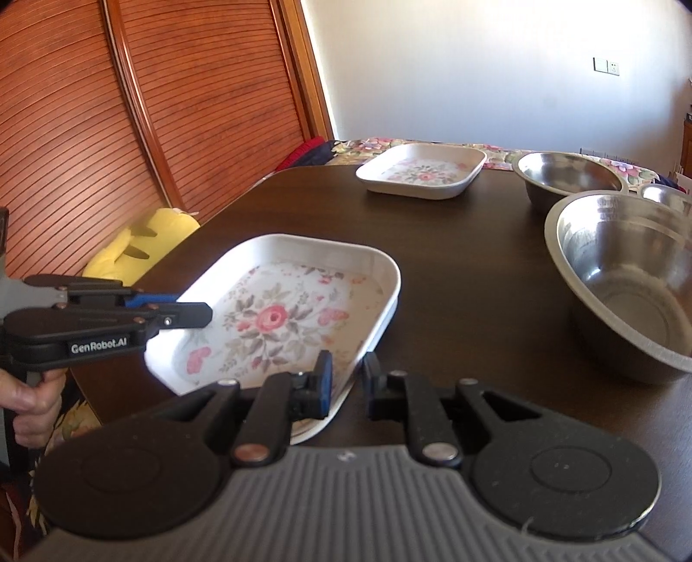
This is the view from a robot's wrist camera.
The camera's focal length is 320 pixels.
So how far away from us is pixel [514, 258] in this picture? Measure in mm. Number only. 234
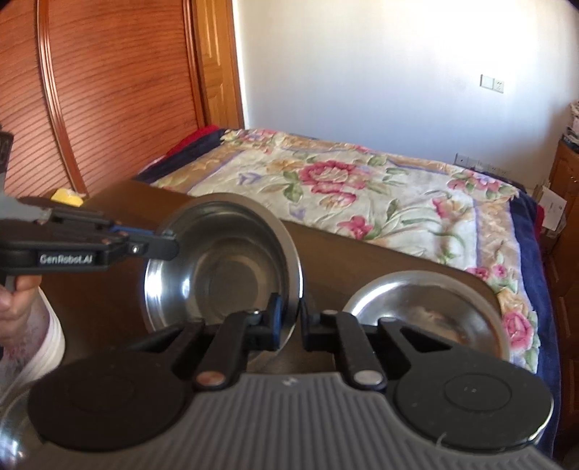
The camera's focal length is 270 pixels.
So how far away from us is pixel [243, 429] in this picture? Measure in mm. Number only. 44
